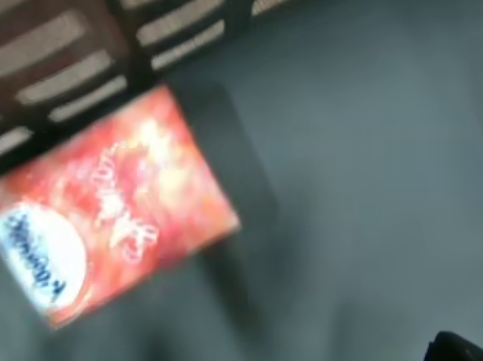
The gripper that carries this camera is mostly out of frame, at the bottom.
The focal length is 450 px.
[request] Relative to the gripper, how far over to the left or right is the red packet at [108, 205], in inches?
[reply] Left 1.3 in
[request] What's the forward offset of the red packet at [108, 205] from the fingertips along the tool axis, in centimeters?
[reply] Approx. 7.6 cm
